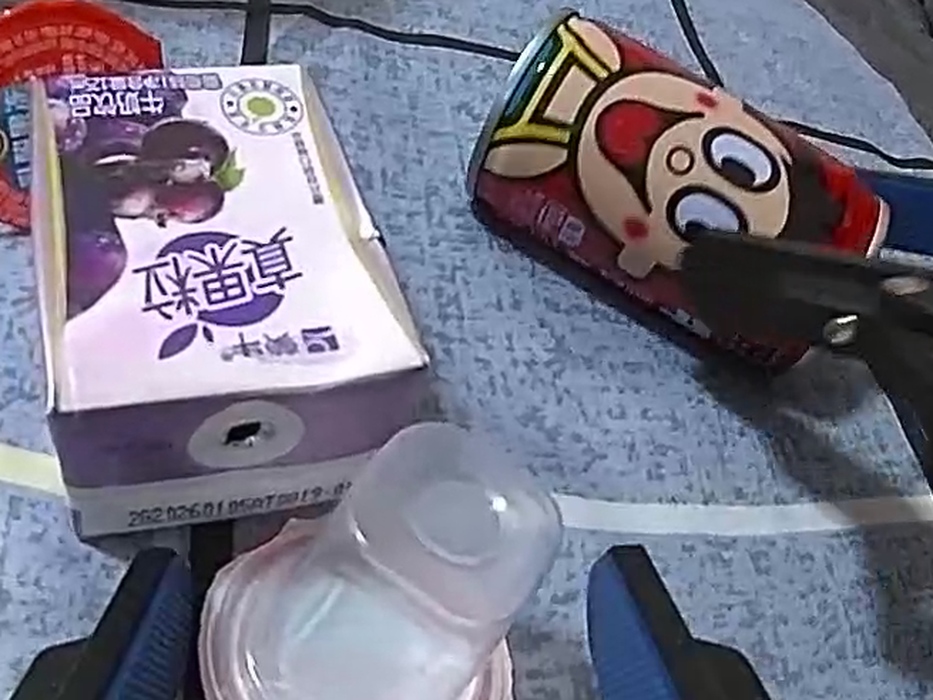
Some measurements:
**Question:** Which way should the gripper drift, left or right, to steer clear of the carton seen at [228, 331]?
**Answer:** right

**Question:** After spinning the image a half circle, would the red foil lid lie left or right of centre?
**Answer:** right

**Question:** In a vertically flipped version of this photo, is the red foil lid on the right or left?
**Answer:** left

